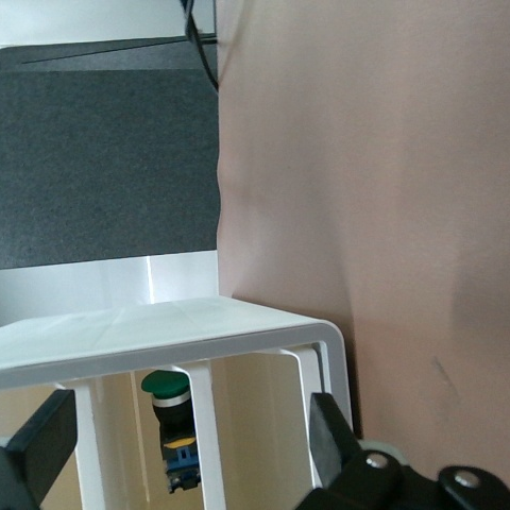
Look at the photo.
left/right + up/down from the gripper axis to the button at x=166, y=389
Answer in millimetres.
Shift 24 millimetres to the left and 33 millimetres down.
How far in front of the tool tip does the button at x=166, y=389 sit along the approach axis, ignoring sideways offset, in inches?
4.2 inches along the approach axis.
